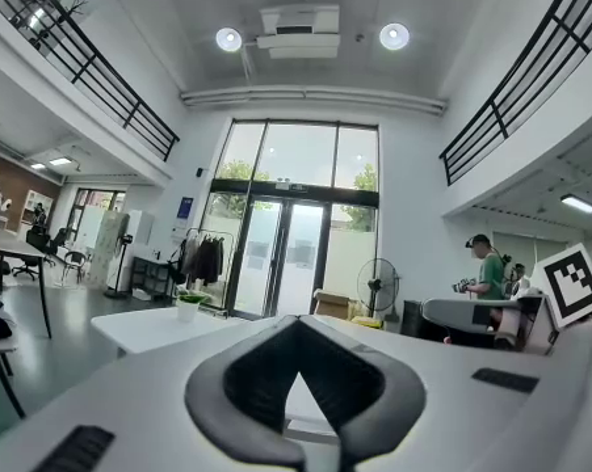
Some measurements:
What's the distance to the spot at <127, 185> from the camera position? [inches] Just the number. 160.1
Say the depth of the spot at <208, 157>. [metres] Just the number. 3.912
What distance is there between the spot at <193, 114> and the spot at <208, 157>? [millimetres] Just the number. 1676
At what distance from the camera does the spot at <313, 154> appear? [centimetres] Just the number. 398.9
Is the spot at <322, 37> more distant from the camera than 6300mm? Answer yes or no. No.
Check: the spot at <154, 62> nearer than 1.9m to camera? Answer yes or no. No.
